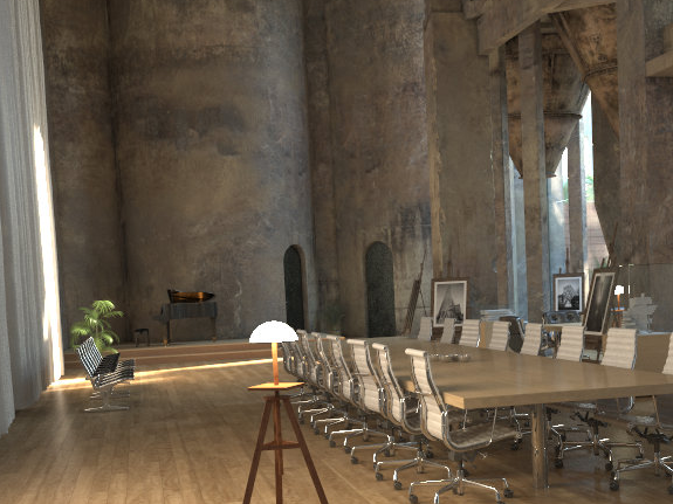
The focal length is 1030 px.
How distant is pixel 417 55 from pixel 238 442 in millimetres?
18226

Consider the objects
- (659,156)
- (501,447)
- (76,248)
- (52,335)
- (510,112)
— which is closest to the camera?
(501,447)

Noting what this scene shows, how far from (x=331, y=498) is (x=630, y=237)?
774 centimetres

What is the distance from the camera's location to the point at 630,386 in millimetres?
6127

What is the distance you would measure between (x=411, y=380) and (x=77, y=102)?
19907mm

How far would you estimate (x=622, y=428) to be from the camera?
372 inches

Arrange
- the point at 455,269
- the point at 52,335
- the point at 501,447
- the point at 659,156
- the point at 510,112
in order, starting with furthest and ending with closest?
1. the point at 510,112
2. the point at 455,269
3. the point at 52,335
4. the point at 659,156
5. the point at 501,447

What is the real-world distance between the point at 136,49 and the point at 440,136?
31.5 feet

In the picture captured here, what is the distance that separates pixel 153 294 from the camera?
25.6m

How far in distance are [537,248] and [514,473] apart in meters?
11.9

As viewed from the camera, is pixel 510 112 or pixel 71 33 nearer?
pixel 510 112

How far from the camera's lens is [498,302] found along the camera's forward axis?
19.8 m

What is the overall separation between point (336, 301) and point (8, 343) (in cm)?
1511

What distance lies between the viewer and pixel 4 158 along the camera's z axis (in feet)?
43.9

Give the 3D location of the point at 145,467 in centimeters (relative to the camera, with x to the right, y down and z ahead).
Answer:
(-163, 183, 864)

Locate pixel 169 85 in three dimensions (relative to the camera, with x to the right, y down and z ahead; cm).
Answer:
(-402, -395, 2548)

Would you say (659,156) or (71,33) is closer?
(659,156)

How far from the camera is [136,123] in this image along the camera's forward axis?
25.9 m

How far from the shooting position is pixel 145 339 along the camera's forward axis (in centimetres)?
2584

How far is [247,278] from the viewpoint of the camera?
2540 cm

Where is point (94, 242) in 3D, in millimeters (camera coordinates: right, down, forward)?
(-5915, -205, 25446)

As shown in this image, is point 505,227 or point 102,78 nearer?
point 505,227

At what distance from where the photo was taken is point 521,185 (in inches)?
1137
